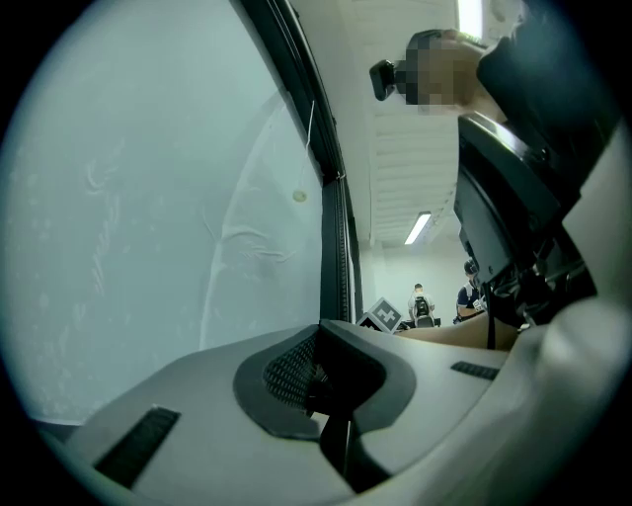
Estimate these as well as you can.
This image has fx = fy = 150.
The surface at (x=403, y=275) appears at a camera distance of 284.4 cm.
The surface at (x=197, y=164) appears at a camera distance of 11.5 cm.
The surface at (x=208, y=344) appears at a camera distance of 11.2 cm.
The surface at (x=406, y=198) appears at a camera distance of 216.9 cm.
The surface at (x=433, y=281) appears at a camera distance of 268.9 cm.
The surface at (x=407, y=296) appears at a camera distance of 265.8 cm.
